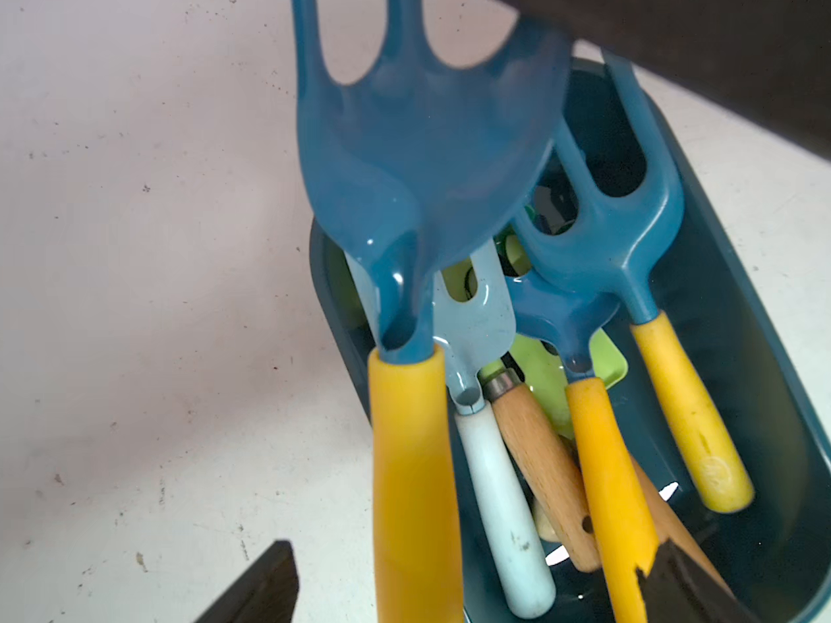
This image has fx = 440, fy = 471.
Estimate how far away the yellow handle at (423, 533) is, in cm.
10.7
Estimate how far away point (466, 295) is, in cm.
19.7
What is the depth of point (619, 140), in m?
0.214
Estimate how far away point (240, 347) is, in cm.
24.5
